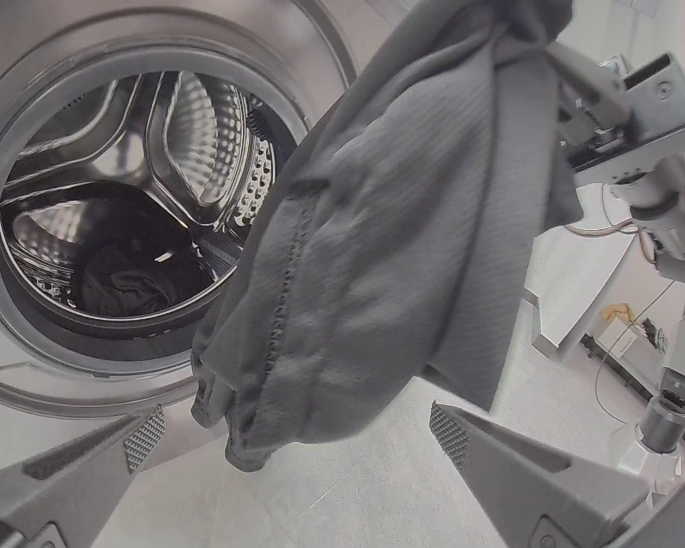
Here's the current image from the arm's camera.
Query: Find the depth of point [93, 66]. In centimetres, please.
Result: Approx. 9.3 cm.
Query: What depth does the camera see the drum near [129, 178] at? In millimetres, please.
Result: Approx. 360 mm.
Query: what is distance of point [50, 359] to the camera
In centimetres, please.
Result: Approx. 15.8 cm.
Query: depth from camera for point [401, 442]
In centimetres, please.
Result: Approx. 68.1 cm.
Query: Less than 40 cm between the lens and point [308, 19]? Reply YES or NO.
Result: YES.
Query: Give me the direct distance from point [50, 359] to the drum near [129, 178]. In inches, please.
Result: Approx. 12.7 in.
